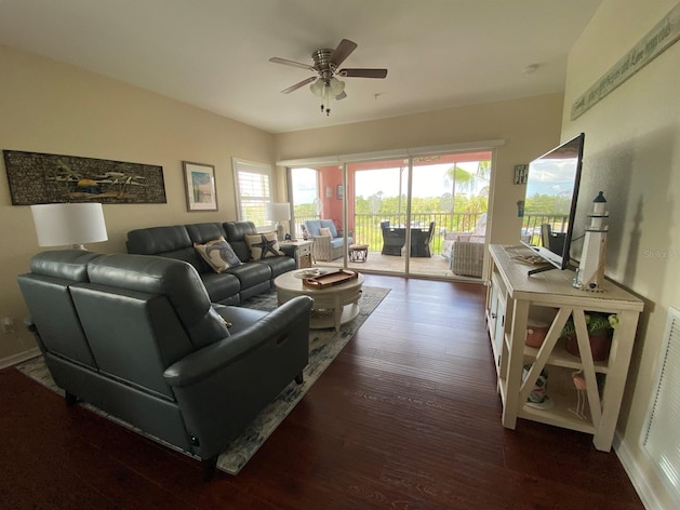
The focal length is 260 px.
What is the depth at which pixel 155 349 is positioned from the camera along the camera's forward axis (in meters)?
1.04

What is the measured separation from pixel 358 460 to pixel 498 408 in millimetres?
923

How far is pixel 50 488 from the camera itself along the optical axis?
120cm

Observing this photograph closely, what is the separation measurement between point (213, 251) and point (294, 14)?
241 centimetres

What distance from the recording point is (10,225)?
2.14 m

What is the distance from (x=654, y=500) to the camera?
3.42 ft

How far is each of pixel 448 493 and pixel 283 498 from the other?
2.32 feet

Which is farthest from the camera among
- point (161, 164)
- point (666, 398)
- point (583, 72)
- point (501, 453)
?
point (161, 164)

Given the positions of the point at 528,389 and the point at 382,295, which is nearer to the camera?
the point at 528,389

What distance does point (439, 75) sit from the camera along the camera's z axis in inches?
111

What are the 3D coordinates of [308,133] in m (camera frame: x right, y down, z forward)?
(-0.58, -2.22, 4.82)

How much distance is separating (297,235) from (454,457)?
5.77 metres

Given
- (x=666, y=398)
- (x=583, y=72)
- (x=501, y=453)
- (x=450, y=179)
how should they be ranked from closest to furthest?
(x=666, y=398), (x=501, y=453), (x=583, y=72), (x=450, y=179)

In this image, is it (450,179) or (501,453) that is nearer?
(501,453)

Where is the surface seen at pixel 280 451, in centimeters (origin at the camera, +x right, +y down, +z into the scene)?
(-30, 100, 135)

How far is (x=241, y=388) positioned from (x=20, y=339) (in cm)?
247

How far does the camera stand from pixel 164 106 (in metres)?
3.20

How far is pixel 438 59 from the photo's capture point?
8.21 feet

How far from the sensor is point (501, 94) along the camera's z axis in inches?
134

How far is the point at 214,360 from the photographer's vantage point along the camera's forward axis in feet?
3.57

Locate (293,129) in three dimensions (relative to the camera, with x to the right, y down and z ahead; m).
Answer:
(-0.85, -2.29, 4.81)

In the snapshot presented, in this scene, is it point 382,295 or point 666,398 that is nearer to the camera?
point 666,398

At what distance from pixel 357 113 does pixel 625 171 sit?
3.39 metres
